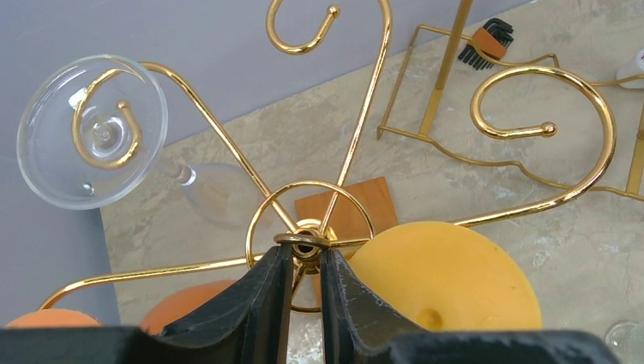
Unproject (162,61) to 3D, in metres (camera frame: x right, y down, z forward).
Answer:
(-0.178, -0.135, 0.415)

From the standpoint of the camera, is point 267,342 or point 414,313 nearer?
point 267,342

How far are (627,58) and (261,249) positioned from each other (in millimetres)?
545

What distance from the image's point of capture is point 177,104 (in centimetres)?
48.6

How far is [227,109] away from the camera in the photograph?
530 mm

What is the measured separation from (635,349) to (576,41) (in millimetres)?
387

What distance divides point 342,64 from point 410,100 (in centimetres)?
10.7

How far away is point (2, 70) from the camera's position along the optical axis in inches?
14.05

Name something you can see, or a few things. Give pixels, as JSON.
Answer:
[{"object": "clear glass", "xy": [94, 131]}, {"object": "wine glass rack", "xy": [306, 240]}]

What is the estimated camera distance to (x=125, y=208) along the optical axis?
53.8 centimetres

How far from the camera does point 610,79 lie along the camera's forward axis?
1.577 ft

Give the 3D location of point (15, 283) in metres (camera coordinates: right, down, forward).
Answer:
(-0.343, 0.114, 0.409)

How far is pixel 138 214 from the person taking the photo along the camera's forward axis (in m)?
0.53

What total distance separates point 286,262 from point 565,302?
43.5 centimetres

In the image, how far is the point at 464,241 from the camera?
0.14 metres

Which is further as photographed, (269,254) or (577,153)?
(577,153)

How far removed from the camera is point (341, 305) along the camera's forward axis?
3.30 inches

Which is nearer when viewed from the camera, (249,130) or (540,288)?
(540,288)
